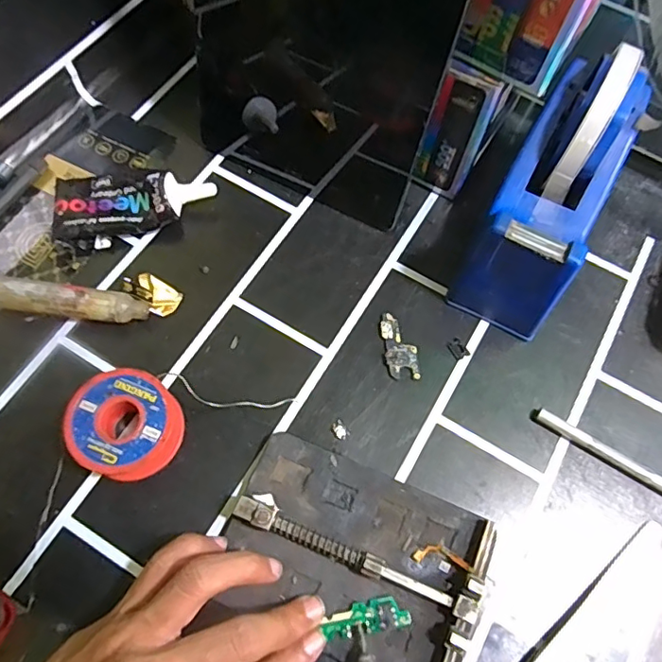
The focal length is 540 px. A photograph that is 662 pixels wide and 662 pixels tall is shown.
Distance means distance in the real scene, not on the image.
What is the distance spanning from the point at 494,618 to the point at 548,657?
1.14 inches

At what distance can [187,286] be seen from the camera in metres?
0.34

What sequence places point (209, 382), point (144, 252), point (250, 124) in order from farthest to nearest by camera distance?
point (250, 124)
point (144, 252)
point (209, 382)

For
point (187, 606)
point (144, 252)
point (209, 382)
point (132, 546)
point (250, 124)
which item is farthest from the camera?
point (250, 124)

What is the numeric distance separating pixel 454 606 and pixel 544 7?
282mm

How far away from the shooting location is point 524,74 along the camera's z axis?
0.28 meters

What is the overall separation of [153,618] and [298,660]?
2.74 inches

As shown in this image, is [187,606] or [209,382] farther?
[209,382]

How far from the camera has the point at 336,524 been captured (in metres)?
0.28

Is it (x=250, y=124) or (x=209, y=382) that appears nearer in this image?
(x=209, y=382)

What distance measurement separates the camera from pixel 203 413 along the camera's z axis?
0.31 meters

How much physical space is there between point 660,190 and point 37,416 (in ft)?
1.42

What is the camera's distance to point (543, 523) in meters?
0.29

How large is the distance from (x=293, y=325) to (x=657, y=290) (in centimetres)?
23.6

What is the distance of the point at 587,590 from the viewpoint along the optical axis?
27.9 centimetres

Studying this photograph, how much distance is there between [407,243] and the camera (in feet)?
1.18

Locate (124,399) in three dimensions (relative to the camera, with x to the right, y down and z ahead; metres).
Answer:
(-0.107, 0.036, 0.283)

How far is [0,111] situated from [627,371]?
42.0cm

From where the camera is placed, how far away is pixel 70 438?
10.81 inches

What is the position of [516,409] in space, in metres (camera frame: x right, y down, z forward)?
(0.109, 0.046, 0.318)

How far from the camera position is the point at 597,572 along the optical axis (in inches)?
11.11

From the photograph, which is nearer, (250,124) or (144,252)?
(144,252)

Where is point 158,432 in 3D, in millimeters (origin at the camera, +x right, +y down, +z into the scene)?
(-88, 52, 278)
